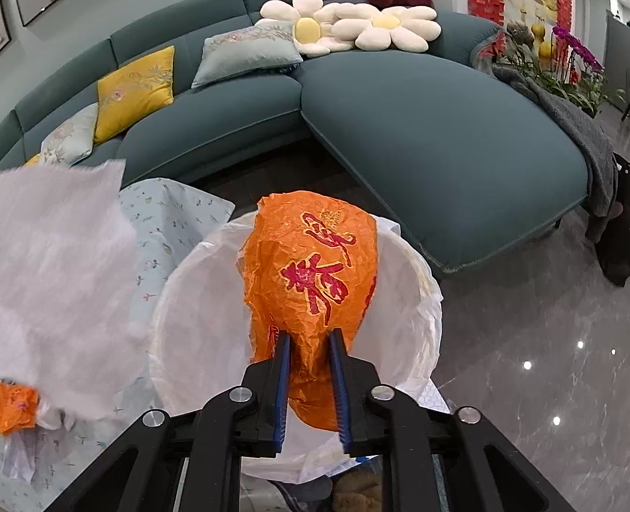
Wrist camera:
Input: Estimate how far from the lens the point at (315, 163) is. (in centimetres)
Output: 115.5
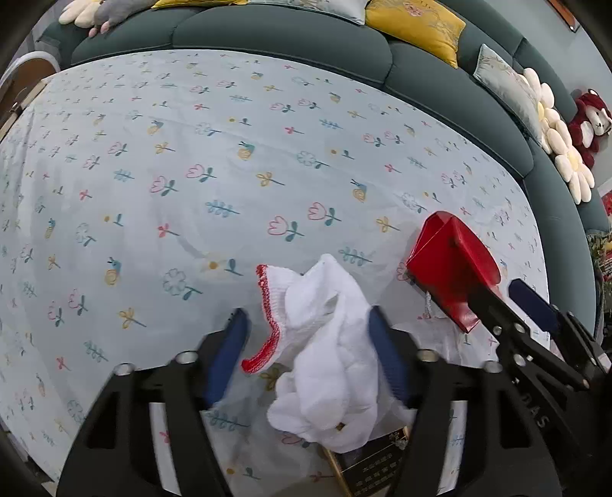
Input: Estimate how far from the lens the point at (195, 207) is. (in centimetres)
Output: 14.7
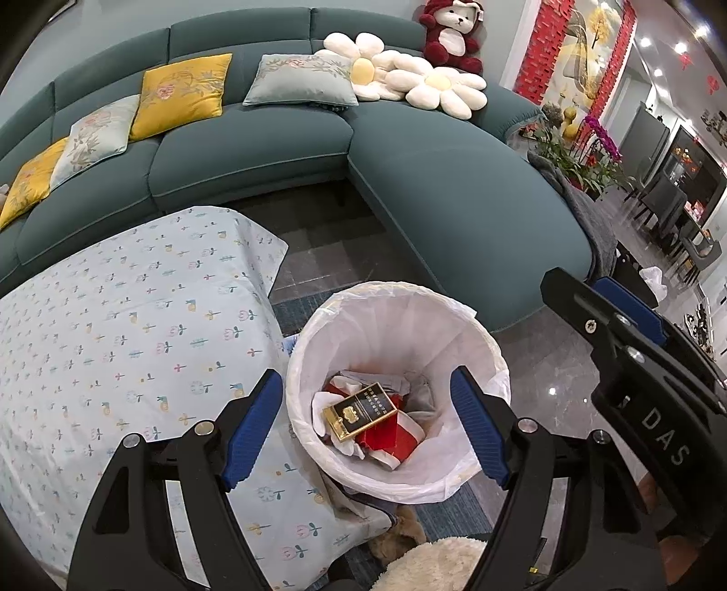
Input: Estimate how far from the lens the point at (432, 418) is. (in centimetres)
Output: 39.5
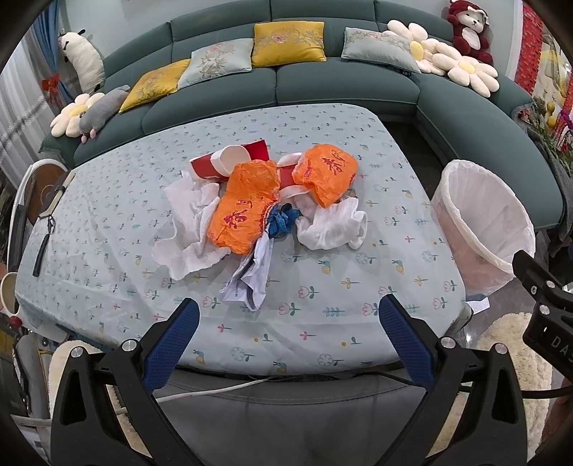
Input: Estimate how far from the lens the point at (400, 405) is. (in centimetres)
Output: 15.4
